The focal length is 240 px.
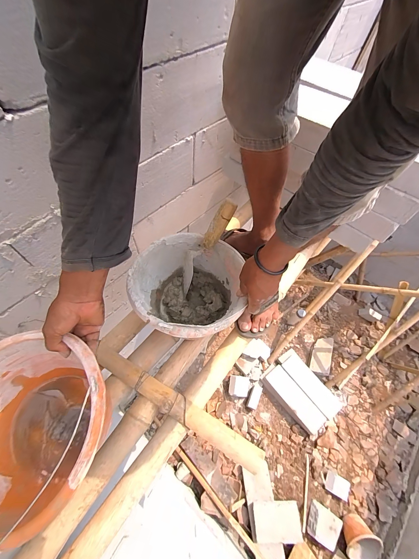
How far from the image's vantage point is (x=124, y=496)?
449 mm

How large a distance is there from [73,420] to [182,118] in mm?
810

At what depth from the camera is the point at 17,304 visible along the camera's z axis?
679 millimetres

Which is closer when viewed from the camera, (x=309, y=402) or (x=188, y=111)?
(x=188, y=111)

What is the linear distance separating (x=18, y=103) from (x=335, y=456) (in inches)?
120.00

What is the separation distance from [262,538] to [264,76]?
257.3 cm

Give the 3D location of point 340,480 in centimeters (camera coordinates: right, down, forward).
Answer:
(113.3, 174.0, 207.3)

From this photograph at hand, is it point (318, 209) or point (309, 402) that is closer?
point (318, 209)

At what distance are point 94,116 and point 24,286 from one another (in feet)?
1.960

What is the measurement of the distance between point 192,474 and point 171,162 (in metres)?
2.446

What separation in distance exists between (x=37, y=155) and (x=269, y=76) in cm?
46.1

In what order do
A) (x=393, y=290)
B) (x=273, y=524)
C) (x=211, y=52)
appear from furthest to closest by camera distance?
(x=393, y=290)
(x=273, y=524)
(x=211, y=52)

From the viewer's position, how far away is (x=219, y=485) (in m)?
1.925

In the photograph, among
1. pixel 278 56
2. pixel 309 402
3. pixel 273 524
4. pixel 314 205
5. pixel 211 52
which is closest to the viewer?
pixel 314 205

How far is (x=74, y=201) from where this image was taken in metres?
0.297

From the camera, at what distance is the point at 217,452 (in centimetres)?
212.2

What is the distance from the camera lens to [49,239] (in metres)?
0.615

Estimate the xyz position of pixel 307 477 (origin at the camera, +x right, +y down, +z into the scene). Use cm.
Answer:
(81.9, 165.9, 200.5)

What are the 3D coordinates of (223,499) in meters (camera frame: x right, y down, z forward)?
(0.108, 1.726, 1.880)

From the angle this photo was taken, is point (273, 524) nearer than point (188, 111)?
No

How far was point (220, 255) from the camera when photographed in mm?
565

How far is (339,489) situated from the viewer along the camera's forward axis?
6.713ft

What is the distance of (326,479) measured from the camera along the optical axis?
2.032 metres
